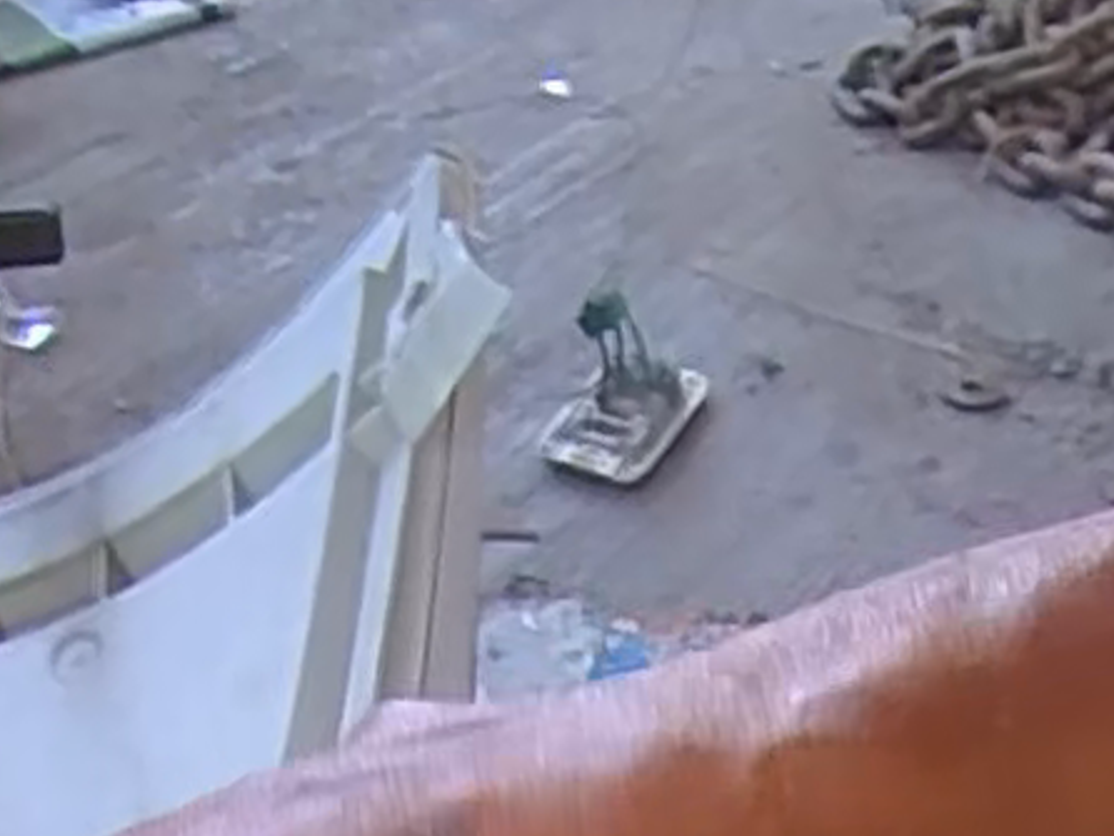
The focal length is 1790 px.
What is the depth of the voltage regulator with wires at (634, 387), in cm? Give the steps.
Edge pixels: (621, 290), (567, 472)
True span ~ 10.7 cm
Span in pixels = sqrt((621 - 567)**2 + (472 - 290)**2) = 190 px
Distance from the camera = focal length * true span / span in pixels = 1790 * 10.7 / 190 = 100.8 cm
